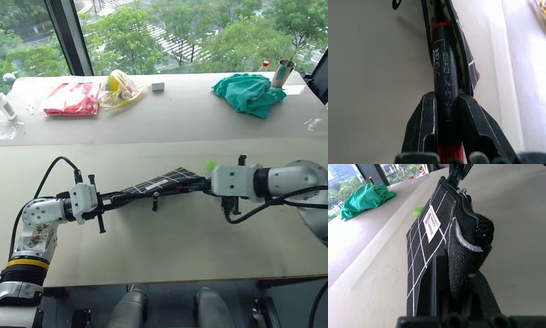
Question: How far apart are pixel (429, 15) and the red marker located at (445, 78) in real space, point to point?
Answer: Around 6.4 cm

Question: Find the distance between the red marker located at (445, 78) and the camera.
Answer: Around 9.4 cm

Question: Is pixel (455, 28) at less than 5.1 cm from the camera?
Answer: No

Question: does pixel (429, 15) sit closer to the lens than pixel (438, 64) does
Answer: No

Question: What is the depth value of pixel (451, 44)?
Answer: Around 10.6 cm

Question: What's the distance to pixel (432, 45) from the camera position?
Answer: Around 11.1 cm

